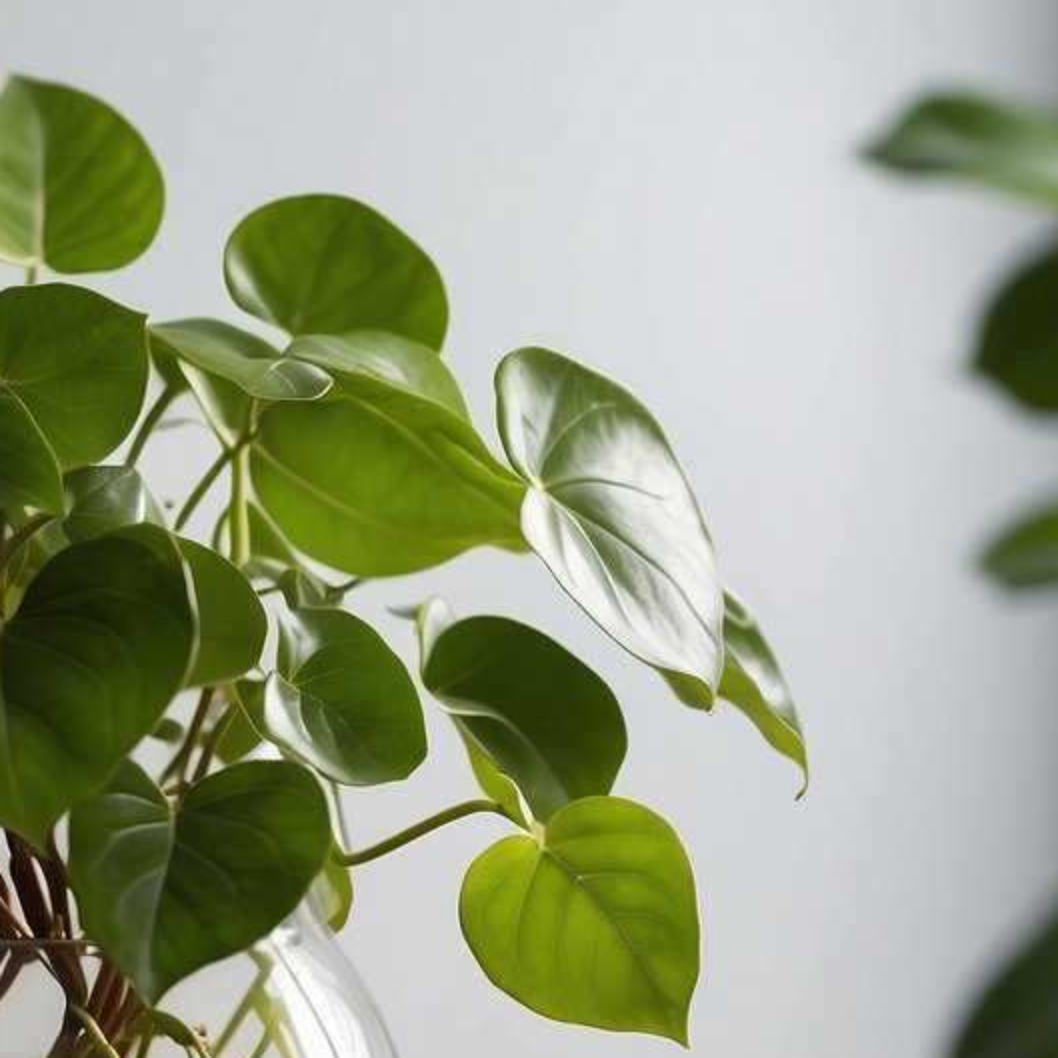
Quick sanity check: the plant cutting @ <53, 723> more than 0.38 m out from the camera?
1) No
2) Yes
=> 2
